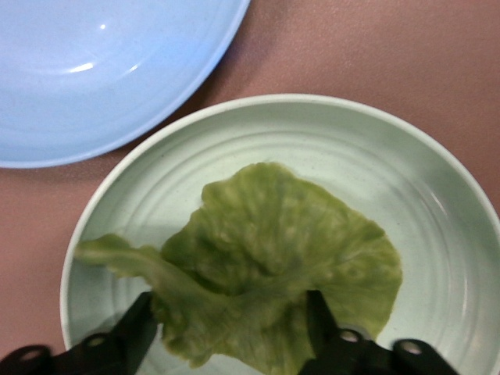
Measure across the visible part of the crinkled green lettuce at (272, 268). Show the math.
Actual size ≈ 10.6 cm
Edges: (158, 321), (374, 222)
Size in pixels = √((374 - 158)² + (321 - 222)²) = 238 px
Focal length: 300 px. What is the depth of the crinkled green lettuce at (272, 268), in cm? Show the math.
Depth = focal length · actual size / size in pixels = 300 · 10.6 / 238 = 13.4 cm
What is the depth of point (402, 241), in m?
0.14
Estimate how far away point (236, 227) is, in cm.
13.9
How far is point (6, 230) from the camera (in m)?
0.15
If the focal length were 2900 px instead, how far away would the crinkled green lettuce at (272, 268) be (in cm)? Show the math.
Depth = focal length · actual size / size in pixels = 2900 · 10.6 / 238 = 129.2 cm
